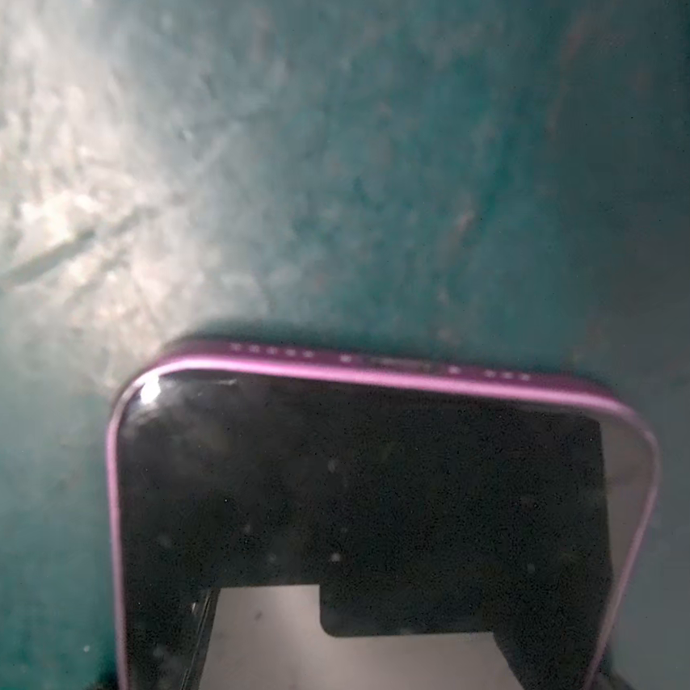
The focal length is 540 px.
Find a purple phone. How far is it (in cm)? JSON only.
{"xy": [378, 524], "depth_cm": 7.8}
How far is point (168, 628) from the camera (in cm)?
8.3
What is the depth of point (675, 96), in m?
0.062
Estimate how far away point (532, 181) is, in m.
0.065
